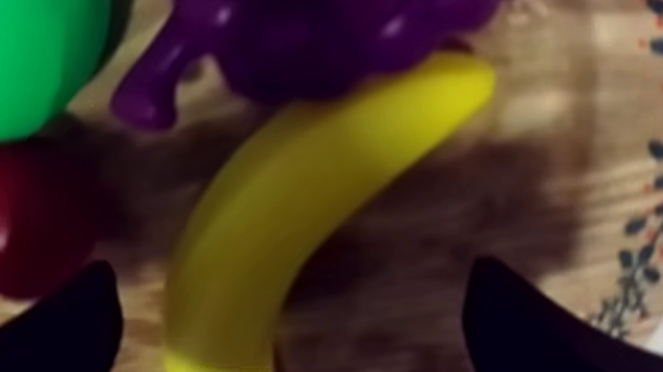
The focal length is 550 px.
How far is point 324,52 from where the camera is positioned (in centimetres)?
10.1

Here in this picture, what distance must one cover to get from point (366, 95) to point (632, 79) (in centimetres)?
7.7

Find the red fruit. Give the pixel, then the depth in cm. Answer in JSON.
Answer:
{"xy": [16, 214], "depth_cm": 12.1}

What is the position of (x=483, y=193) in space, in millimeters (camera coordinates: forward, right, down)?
(150, 43, 2)

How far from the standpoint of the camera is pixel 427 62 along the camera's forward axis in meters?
0.118

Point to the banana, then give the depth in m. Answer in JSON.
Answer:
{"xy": [290, 193], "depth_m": 0.118}

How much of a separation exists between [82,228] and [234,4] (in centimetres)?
7.9

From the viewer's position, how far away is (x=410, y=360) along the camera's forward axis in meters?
0.168

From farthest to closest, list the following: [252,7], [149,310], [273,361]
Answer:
[149,310]
[273,361]
[252,7]

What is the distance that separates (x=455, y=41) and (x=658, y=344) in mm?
134

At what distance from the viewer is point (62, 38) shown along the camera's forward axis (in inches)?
4.08

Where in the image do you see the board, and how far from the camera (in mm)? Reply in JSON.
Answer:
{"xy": [556, 193], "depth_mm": 146}

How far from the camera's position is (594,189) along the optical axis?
5.63 inches

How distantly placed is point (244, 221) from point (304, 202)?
14 millimetres

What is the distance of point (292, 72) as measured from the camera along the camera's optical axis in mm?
104

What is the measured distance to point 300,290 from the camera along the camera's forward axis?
6.50 inches

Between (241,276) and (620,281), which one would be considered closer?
(241,276)

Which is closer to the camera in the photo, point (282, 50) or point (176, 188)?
point (282, 50)

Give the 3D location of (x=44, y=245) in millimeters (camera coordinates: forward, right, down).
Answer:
(128, -74, 16)

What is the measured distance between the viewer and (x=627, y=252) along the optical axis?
14.6cm
